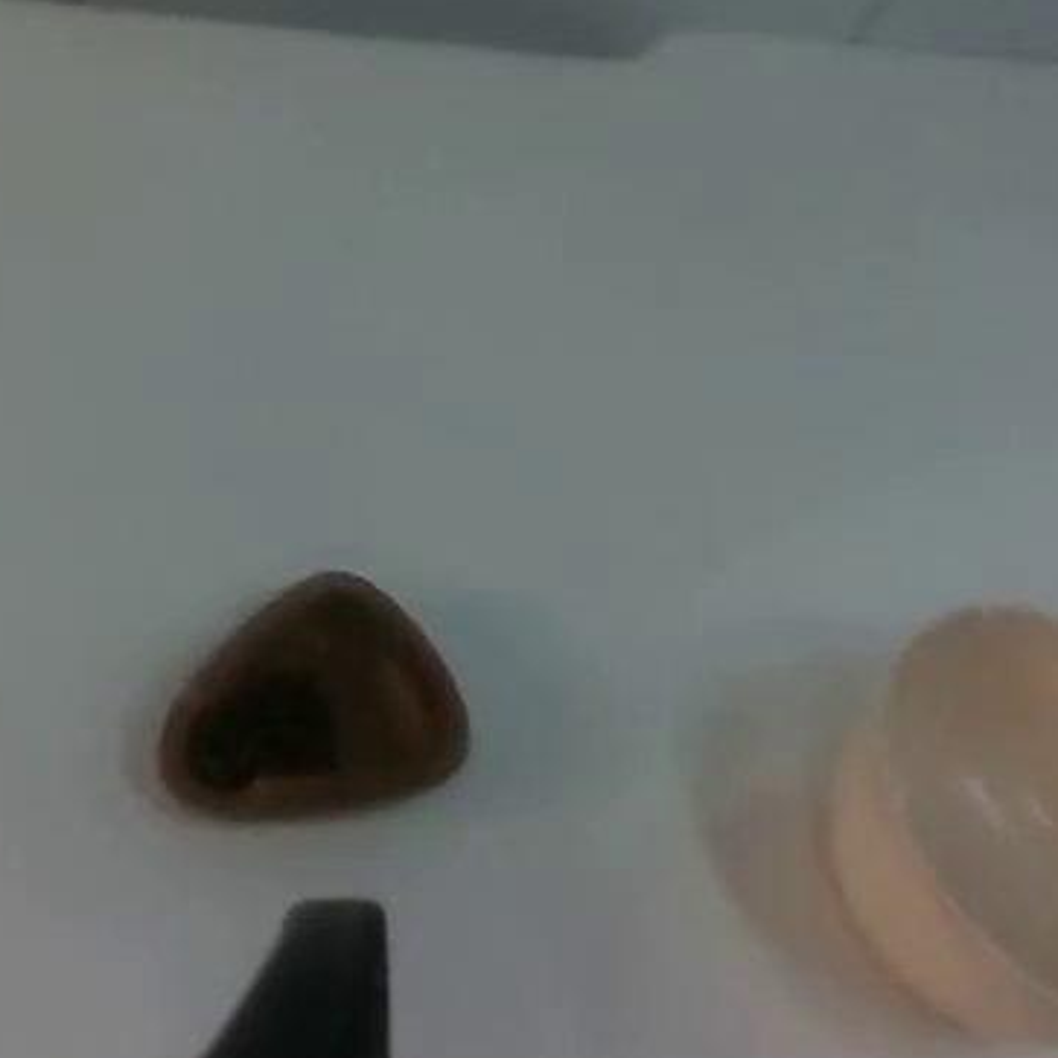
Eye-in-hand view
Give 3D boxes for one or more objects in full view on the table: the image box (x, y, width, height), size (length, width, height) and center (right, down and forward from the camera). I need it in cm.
- brown triangular bowl: [160, 571, 309, 248]; [8.8, 6.9, 2.5]; [-6.6, 5.7, 50.9] cm

